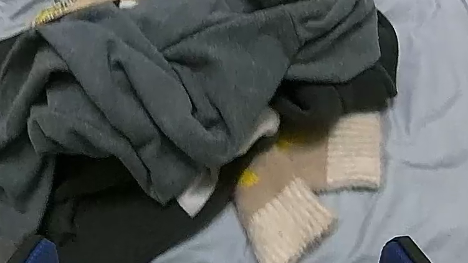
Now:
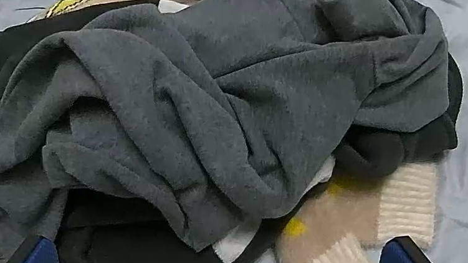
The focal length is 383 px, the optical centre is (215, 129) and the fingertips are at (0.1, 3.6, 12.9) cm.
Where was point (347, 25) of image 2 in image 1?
out of view
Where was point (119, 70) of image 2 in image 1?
[79, 48]
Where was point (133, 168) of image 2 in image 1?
[96, 126]
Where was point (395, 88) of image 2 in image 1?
[320, 44]
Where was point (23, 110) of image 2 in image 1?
[11, 97]
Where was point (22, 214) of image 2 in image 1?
[16, 188]
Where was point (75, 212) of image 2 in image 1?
[61, 186]
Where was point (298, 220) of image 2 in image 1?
[251, 172]
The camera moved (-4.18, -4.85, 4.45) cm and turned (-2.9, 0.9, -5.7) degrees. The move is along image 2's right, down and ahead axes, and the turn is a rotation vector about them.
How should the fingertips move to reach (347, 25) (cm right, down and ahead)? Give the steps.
In image 1: out of view, so can't triangulate
Depth ~ 25.7 cm
Right of the camera ~ 9.5 cm
Down from the camera ~ -7.5 cm
From the fingertips = (right, down, depth) - fingertips = (9.5, -7.5, 25.7) - (0.1, 3.6, 12.9) = (9.4, -11.1, 12.8) cm
Between the fingers? no
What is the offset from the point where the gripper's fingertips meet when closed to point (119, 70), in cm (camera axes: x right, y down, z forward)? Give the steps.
In image 1: (79, 48)
Lens distortion: too large to triangulate
Depth ~ 23.3 cm
Right of the camera ~ -6.0 cm
Down from the camera ~ -3.7 cm
From the fingertips = (right, down, depth) - fingertips = (-6.0, -3.7, 23.3) - (0.1, 3.6, 12.9) = (-6.1, -7.3, 10.4) cm
Between the fingers? no
